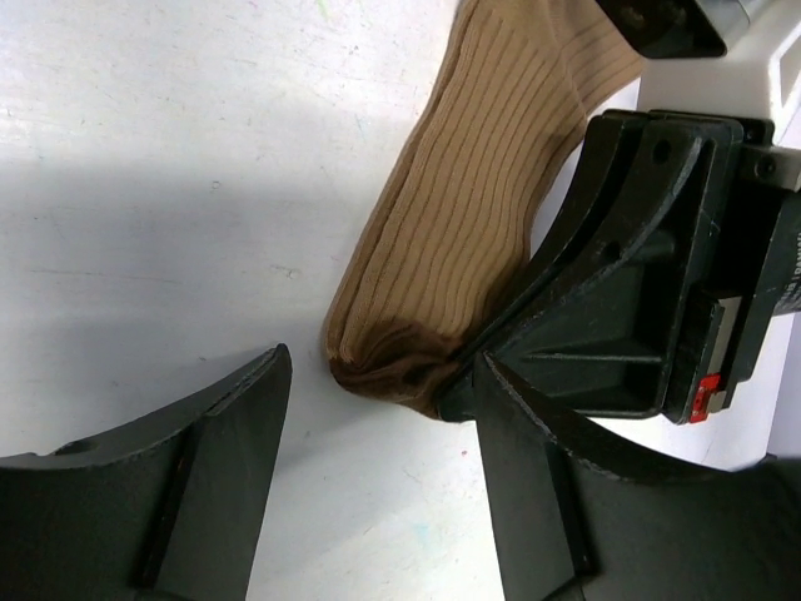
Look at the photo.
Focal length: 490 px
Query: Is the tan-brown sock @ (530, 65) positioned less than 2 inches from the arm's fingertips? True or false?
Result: false
